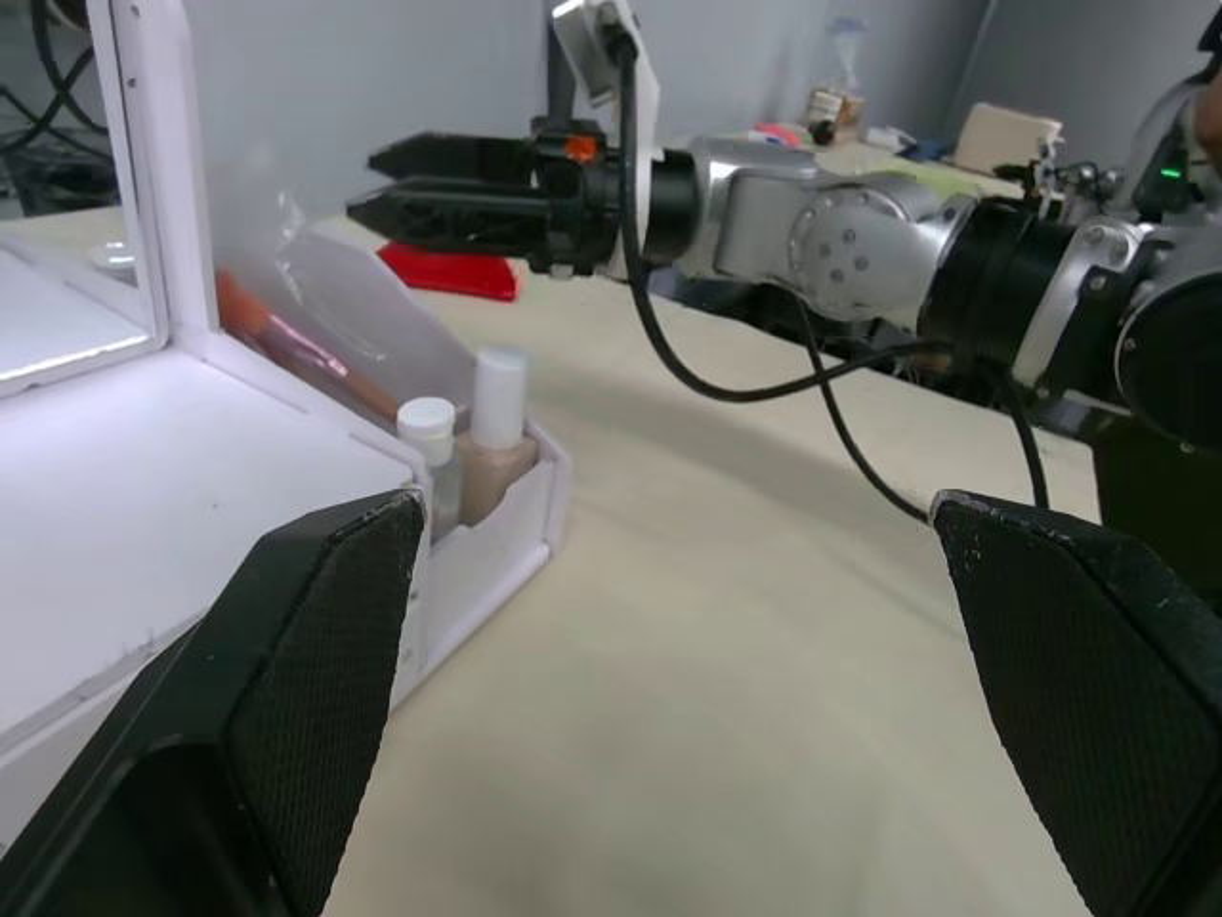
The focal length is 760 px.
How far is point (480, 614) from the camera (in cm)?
35.0
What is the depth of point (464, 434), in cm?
36.6
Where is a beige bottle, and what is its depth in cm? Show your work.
Pixel: (499, 453)
Opposite edges: (492, 348), (500, 500)
Apparent size = sqrt((500 - 492)^2 + (500 - 348)^2) = 152 px
True size ≈ 7.3 cm
Depth = focal length * true size / apparent size = 760 * 7.3 / 152 = 36.5 cm
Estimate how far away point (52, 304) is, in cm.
32.1
